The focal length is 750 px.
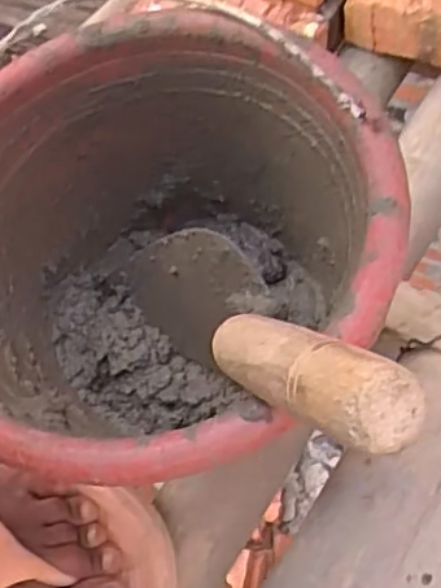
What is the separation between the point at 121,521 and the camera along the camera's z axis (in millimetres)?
414

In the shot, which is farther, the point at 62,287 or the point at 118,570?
the point at 62,287

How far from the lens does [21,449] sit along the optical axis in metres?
0.308

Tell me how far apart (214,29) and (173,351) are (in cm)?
18.5

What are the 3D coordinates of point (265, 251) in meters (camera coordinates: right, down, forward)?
(0.030, -0.028, 0.493)

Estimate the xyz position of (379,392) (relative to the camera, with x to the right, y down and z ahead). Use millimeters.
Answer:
(45, 28, 210)

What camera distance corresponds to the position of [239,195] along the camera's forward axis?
483mm

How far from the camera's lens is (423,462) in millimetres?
433

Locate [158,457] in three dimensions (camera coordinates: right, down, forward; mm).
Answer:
(-25, 66, 299)

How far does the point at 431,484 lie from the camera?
0.432 meters

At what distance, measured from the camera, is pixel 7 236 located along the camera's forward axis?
43.7 centimetres

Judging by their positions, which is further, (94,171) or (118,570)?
(94,171)

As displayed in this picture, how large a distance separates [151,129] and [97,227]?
79mm

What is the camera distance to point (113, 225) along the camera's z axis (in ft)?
1.636

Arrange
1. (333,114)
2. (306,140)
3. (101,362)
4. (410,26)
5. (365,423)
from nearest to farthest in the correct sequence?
1. (365,423)
2. (333,114)
3. (306,140)
4. (101,362)
5. (410,26)

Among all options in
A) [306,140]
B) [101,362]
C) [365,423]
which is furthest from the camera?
[101,362]

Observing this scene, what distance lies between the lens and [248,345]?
0.278 meters

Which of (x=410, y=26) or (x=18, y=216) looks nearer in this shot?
(x=18, y=216)

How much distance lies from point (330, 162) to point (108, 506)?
22.5 centimetres

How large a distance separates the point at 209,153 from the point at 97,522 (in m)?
0.228

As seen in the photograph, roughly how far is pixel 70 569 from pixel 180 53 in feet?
0.938

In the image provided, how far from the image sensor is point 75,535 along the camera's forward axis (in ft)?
1.329

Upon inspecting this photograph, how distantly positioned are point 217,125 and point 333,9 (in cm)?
22.3
